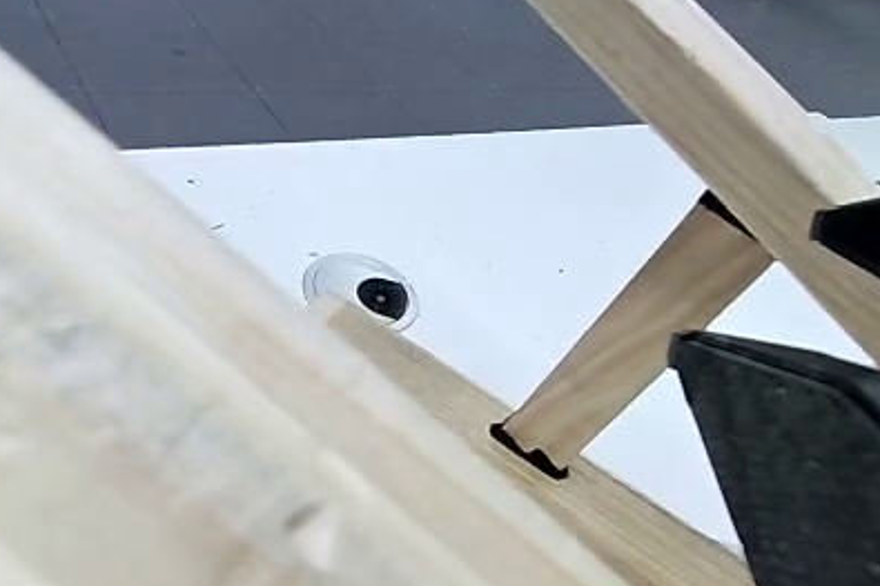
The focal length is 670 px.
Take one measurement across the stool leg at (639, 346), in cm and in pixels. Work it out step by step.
Actual span ≈ 2.7 cm
Edge pixels: (602, 314), (662, 367)
Span in pixels = sqrt((662 - 602)^2 + (367 - 314)^2) = 80 px
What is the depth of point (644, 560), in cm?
25.1
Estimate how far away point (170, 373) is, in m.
0.065
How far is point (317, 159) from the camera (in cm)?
46.6
